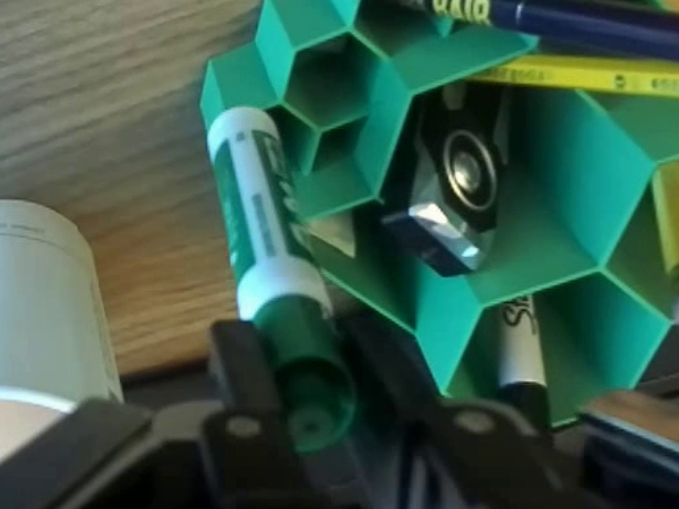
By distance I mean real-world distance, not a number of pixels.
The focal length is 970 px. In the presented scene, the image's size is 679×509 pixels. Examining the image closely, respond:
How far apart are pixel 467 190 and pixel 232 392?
0.409 ft

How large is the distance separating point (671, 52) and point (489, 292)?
0.236 feet

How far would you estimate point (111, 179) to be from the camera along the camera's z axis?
11.93 inches

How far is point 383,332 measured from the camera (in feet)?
0.536

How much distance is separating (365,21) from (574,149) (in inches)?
2.36

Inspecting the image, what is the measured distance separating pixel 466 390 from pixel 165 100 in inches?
4.79

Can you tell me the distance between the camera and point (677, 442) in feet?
0.427

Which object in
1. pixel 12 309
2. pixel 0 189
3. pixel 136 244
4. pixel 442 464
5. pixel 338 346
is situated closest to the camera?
pixel 442 464

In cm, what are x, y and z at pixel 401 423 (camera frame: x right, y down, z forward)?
(0.8, 2.3, 13.7)

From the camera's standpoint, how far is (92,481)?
0.351ft

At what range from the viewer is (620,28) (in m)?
0.213

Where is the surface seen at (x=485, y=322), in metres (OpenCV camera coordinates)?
(0.038, 0.019, 0.277)

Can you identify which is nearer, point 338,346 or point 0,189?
point 338,346

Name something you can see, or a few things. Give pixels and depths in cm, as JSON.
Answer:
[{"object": "black-capped marker", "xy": [520, 342], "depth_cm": 27.2}, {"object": "dark-blue ballpoint", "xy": [615, 30], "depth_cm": 21.4}]

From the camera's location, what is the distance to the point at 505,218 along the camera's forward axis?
27.1 centimetres

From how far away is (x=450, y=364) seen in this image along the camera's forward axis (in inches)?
10.18

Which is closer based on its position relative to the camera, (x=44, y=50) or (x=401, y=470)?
(x=401, y=470)

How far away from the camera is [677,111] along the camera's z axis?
23.6 cm
